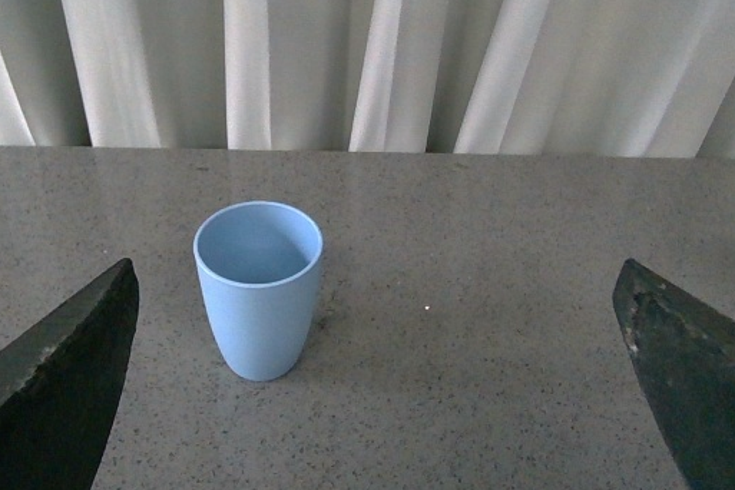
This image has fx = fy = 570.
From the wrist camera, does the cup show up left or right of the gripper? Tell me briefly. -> The cup? left.
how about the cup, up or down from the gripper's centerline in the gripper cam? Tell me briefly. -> Should be down.
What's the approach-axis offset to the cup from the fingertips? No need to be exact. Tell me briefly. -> Estimated 16cm.
